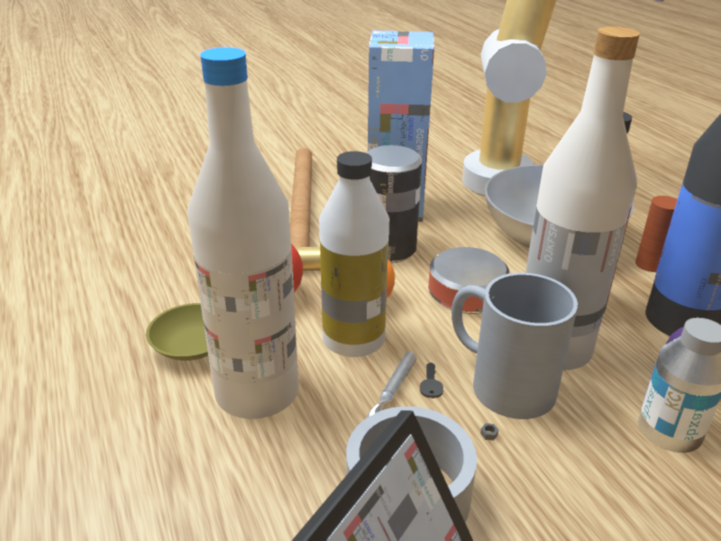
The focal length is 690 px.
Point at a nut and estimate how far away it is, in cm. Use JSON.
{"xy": [489, 428], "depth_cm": 58.1}
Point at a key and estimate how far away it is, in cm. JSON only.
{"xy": [431, 383], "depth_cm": 62.6}
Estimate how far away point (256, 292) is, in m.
0.52
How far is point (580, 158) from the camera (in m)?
0.55
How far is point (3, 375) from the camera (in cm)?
63.6
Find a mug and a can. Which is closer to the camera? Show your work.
Mug: at (518, 347), depth ≈ 55.4 cm
Can: at (463, 273), depth ≈ 72.1 cm
Comparison: 55.4 < 72.1
Closer to the camera: mug
